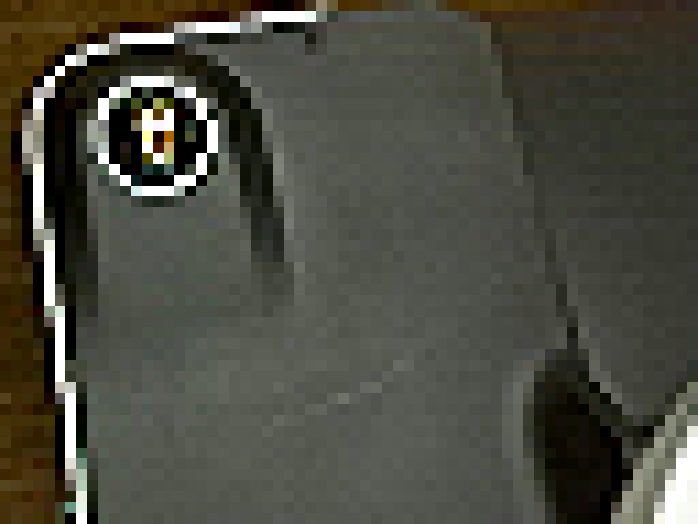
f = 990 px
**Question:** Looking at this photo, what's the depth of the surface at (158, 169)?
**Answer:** 45.2 cm.

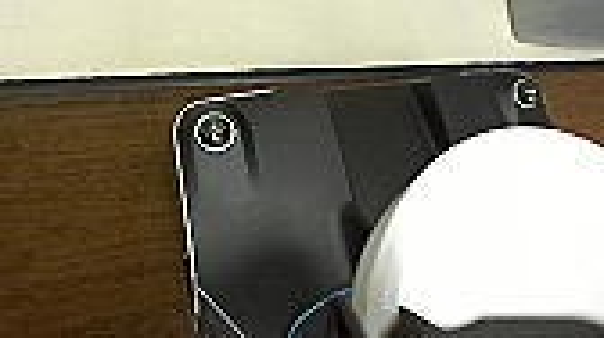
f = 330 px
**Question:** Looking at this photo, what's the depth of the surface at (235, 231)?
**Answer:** 42.4 cm.

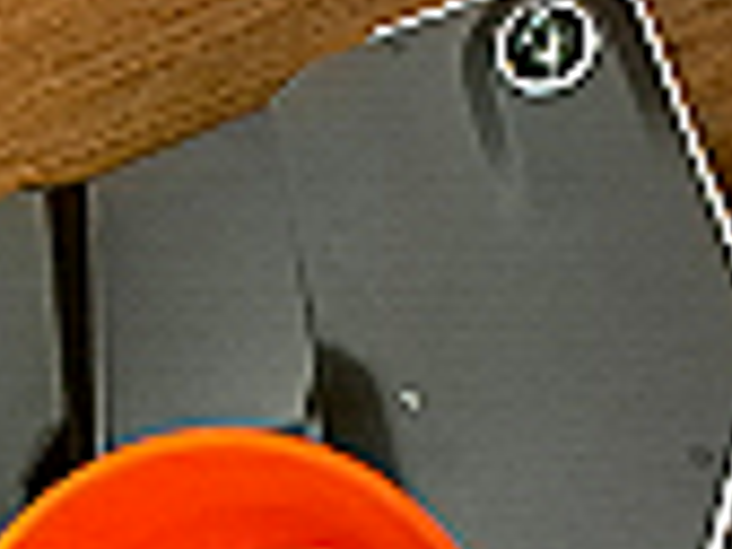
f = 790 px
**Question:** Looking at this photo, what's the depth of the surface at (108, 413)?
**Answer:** 55.5 cm.

